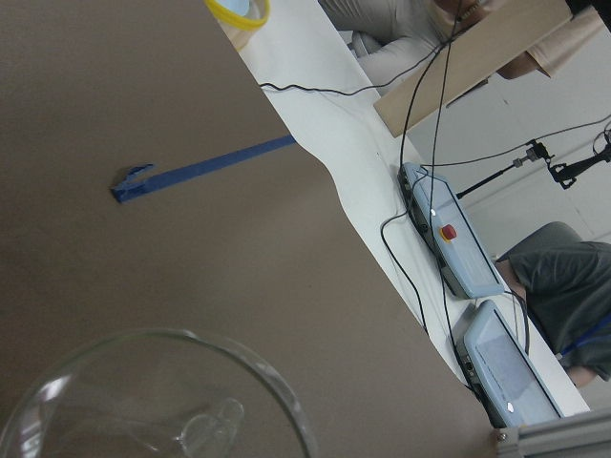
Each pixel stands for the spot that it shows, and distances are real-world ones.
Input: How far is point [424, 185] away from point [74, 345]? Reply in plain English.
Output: Point [424, 185] and point [74, 345] sit about 0.764 meters from each other.
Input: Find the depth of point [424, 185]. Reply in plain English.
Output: The depth of point [424, 185] is 0.873 meters.
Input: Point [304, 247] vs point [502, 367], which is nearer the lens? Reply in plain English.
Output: Between point [304, 247] and point [502, 367], the lens is nearest to point [304, 247].
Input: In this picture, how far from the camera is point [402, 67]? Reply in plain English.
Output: Along the camera's viewing axis, point [402, 67] is 1.207 meters out.
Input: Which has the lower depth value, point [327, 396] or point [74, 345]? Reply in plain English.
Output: Out of point [327, 396] and point [74, 345], closest to the camera is point [74, 345].
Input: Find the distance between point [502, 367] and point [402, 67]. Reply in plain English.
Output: Straight-line distance, point [502, 367] to point [402, 67]: 0.819 meters.
